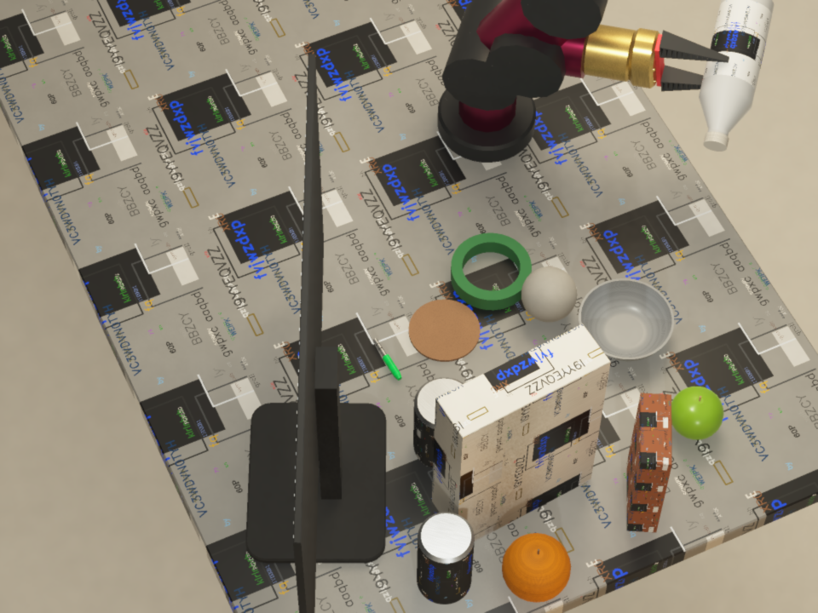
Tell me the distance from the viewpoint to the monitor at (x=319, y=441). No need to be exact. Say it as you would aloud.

two hundred fifty-three centimetres

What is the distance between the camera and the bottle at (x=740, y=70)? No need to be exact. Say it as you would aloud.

two hundred seventy-one centimetres

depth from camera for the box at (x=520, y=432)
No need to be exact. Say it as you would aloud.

two hundred forty-six centimetres

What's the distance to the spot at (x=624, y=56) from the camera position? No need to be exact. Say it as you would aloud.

two hundred seventy-four centimetres

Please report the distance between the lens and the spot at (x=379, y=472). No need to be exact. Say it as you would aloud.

two hundred sixty-eight centimetres

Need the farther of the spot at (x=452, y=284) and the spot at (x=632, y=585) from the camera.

the spot at (x=632, y=585)

